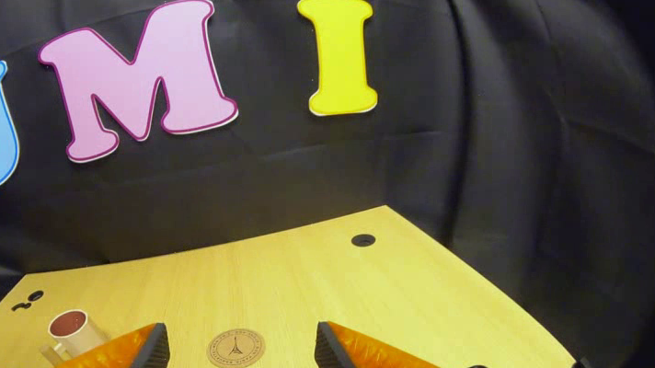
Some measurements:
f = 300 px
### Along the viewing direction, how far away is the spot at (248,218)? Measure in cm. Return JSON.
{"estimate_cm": 65.1}

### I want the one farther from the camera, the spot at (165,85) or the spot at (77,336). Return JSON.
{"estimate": "spot at (165,85)"}

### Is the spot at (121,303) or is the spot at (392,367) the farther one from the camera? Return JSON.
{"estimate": "spot at (121,303)"}

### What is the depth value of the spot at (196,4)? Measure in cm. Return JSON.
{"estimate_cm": 42.1}

